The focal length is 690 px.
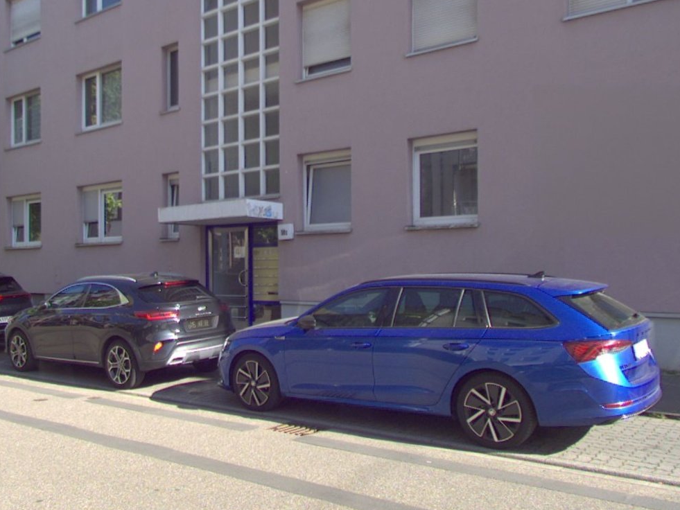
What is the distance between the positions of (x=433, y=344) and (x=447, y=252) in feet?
15.9

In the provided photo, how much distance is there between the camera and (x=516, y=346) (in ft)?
20.1

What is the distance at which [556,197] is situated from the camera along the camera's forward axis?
10340 millimetres

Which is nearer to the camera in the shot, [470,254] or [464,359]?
[464,359]

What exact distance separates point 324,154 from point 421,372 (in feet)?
22.5

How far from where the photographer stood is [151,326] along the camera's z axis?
867cm

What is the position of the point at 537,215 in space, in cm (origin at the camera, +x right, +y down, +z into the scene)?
(276, -55, 1047)

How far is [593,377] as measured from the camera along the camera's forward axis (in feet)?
19.2

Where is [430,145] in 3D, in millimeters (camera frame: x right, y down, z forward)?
(1403, -1710, 11575)

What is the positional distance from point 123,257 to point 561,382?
11.8m

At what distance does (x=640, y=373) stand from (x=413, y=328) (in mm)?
1861

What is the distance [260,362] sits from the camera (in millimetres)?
7564

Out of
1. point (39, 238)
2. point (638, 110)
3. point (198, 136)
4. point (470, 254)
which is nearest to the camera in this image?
point (638, 110)

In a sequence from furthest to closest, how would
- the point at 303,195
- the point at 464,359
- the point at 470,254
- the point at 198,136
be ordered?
the point at 198,136, the point at 303,195, the point at 470,254, the point at 464,359

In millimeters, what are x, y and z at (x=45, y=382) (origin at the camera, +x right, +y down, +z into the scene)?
(-4336, 1839, 9665)

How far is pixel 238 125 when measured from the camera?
15305mm

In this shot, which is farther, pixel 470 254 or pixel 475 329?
pixel 470 254

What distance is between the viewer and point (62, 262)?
16.8m

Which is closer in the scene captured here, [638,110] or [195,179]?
[638,110]

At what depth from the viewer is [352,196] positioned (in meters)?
12.1

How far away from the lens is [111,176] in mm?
15734

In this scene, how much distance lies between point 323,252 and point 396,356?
5.92 m

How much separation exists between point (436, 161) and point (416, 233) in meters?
2.44
